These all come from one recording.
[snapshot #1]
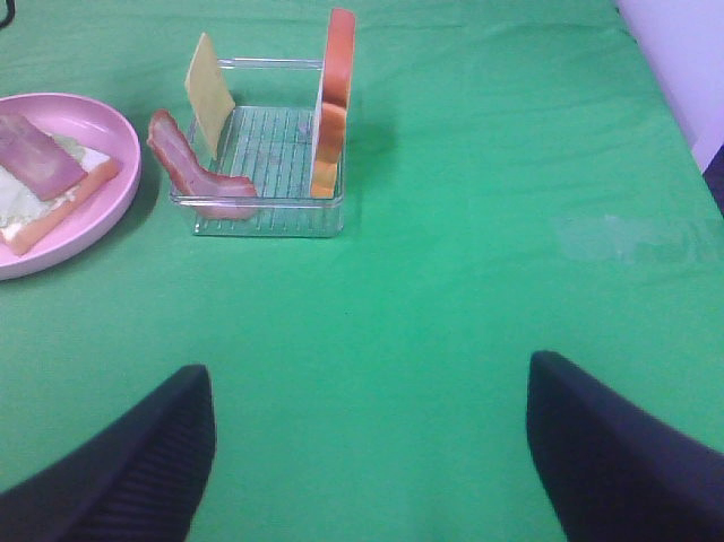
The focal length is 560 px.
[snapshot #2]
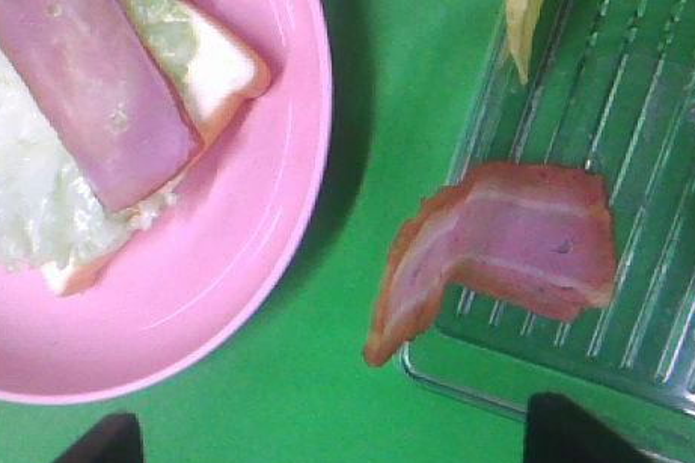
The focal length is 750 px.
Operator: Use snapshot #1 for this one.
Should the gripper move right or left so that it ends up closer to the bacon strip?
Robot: Left.
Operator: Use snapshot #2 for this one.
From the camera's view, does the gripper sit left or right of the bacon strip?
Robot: Right.
